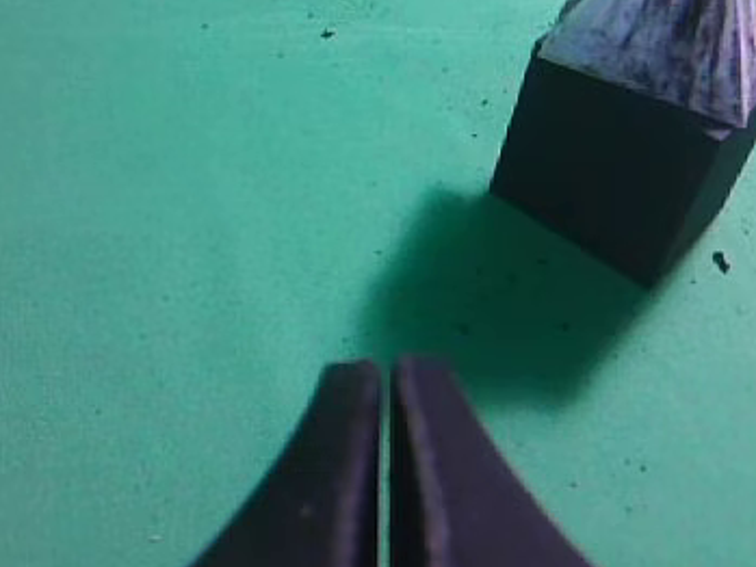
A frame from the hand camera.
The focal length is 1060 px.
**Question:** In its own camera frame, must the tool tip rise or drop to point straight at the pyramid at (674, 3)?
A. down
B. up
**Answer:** B. up

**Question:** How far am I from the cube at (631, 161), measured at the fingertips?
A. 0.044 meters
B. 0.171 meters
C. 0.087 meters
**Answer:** B. 0.171 meters

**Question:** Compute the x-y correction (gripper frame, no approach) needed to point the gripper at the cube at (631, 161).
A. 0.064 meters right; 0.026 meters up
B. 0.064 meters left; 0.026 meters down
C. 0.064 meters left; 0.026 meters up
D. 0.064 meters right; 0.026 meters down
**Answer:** D. 0.064 meters right; 0.026 meters down

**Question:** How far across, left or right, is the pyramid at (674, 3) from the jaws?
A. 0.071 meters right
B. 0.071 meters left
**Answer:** A. 0.071 meters right

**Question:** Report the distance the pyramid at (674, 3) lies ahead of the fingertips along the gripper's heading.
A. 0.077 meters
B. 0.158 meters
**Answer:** B. 0.158 meters

